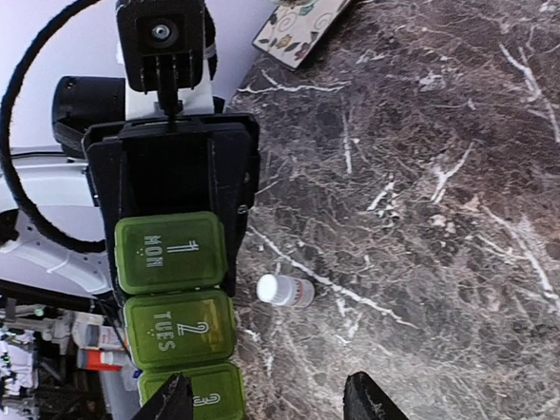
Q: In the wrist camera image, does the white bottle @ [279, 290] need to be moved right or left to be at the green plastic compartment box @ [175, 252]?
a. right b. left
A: b. left
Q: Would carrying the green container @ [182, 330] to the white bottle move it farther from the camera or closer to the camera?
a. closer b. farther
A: b. farther
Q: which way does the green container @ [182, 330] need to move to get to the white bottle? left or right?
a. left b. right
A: b. right
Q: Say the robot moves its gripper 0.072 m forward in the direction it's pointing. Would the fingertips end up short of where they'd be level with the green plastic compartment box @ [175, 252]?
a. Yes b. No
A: b. No
